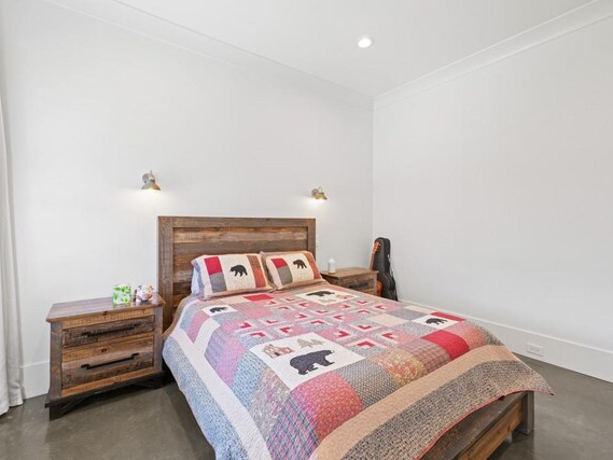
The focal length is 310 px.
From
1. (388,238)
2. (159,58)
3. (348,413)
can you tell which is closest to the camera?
(348,413)

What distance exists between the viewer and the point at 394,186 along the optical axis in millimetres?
4091

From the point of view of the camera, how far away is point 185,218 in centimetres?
275

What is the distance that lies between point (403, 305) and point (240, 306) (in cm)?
120

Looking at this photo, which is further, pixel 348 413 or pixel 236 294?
pixel 236 294

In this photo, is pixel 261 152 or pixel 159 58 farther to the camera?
pixel 261 152

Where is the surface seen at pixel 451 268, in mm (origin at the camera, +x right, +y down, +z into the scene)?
(1617, 433, 3513)

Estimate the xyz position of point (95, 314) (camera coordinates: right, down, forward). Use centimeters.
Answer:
(-140, 56, 204)

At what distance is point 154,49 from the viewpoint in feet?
8.73

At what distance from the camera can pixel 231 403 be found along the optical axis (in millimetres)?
1422

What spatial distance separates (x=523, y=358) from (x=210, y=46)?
4.05 metres

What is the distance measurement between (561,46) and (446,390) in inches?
120

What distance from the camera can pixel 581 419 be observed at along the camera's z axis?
2.01 meters

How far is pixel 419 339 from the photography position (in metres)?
1.65

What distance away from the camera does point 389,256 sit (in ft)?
13.6

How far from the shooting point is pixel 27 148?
216cm

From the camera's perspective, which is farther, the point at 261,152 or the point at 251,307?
the point at 261,152

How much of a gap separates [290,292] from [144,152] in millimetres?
1726

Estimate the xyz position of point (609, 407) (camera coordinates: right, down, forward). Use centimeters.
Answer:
(202, 119, 214)

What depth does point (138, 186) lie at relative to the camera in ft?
8.42

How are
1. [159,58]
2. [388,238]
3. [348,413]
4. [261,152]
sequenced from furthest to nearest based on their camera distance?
[388,238]
[261,152]
[159,58]
[348,413]

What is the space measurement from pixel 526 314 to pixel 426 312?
1.47m

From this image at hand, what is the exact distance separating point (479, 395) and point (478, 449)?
0.23 meters
